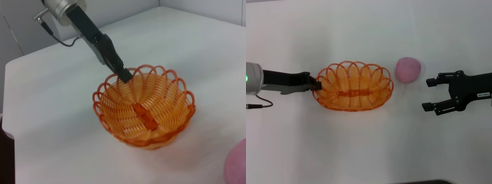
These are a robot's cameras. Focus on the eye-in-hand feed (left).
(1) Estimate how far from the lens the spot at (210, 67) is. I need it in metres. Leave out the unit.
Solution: 0.457
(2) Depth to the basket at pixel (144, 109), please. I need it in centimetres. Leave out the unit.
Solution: 37.6
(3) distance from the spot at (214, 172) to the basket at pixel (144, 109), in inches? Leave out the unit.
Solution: 5.7
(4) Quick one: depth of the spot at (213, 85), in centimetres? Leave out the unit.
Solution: 40.7
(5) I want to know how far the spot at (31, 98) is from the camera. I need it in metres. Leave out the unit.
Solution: 0.525
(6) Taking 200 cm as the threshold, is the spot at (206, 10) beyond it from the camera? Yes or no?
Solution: No.
